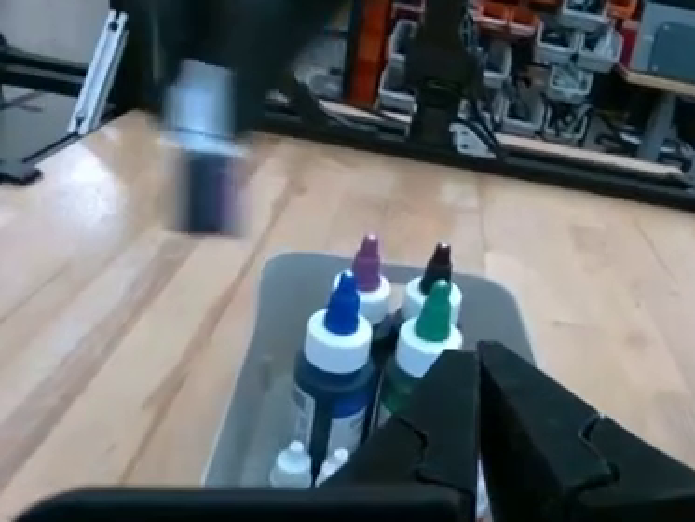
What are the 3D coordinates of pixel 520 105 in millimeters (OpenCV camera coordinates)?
(657, -588, 2238)

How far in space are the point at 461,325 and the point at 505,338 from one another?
25 mm

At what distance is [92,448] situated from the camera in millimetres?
312

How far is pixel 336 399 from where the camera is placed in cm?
26.3

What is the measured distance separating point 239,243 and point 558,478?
0.462 m

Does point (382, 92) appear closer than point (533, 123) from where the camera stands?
No

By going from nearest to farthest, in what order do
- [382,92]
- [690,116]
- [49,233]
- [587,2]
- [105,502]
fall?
1. [105,502]
2. [49,233]
3. [587,2]
4. [382,92]
5. [690,116]

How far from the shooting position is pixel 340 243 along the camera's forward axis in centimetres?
52.9

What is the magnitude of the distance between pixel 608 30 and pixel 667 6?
0.214 m

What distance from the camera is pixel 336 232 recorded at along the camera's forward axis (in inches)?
21.49

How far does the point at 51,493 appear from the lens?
28.8 centimetres

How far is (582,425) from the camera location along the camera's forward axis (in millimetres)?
70

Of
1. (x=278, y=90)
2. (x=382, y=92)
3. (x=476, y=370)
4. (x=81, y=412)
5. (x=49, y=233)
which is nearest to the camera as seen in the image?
(x=476, y=370)

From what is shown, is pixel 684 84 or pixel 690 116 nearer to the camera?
pixel 684 84

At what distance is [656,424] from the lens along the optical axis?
36.6cm

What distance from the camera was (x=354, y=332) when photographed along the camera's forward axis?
0.848 ft

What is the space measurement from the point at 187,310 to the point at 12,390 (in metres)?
0.112

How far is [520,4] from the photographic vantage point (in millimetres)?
2054

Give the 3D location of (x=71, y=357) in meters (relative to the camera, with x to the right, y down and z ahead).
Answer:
(-0.156, 0.055, 0.368)

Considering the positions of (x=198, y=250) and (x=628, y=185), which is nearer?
(x=198, y=250)

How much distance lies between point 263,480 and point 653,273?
0.429 meters

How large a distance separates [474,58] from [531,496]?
25.84 inches

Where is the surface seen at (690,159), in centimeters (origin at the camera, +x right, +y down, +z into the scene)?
(176.1, -52.3, 293.8)
